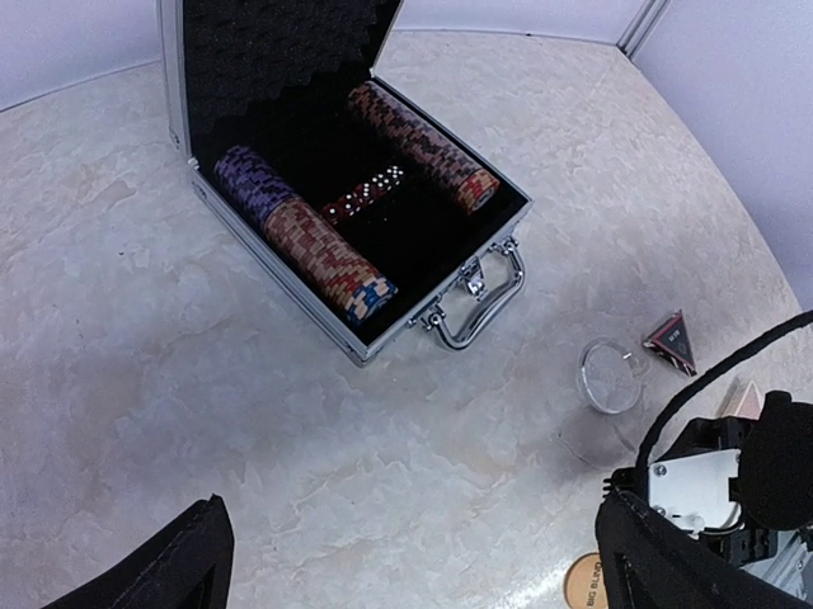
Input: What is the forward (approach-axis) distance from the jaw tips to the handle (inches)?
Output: 9.9
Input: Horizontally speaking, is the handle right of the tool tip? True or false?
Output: true
